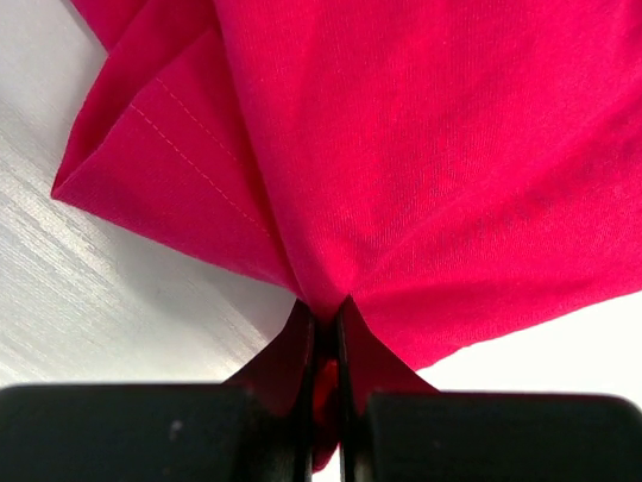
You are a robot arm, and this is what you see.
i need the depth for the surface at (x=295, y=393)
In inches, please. 2.9 in
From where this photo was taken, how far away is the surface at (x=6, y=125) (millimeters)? 102 mm
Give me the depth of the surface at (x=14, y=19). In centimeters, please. 9.4 cm
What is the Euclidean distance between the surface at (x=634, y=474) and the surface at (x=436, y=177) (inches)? 3.4 in
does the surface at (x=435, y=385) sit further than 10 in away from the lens no
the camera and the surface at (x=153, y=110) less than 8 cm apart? no
